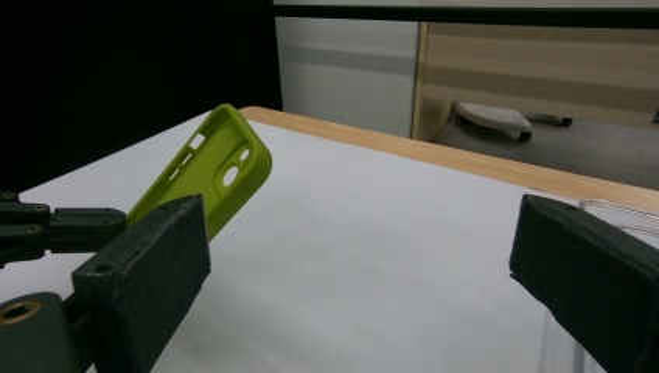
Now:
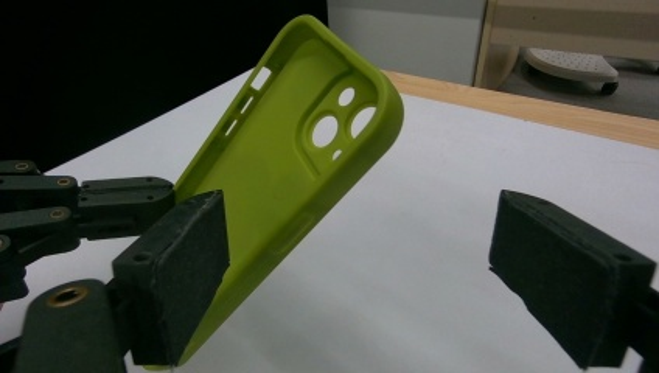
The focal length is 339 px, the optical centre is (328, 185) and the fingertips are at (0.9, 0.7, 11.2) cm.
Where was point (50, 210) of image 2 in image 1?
[27, 226]
